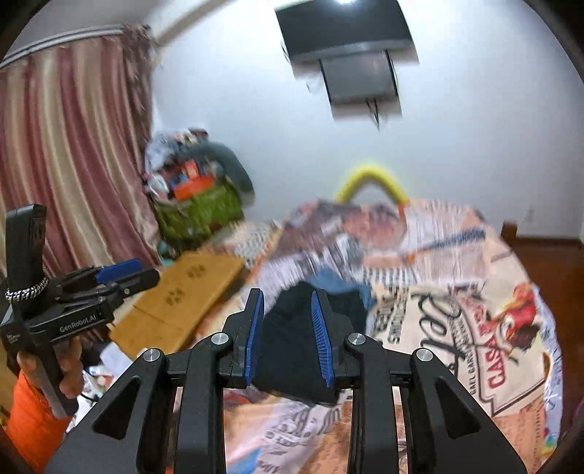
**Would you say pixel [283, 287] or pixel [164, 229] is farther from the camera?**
pixel [164, 229]

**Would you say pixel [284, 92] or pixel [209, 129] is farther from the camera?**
pixel [209, 129]

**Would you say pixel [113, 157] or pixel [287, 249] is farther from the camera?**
pixel [113, 157]

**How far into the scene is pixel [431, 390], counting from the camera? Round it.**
approximately 0.05 m

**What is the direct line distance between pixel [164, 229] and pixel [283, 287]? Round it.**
approximately 1.41 m

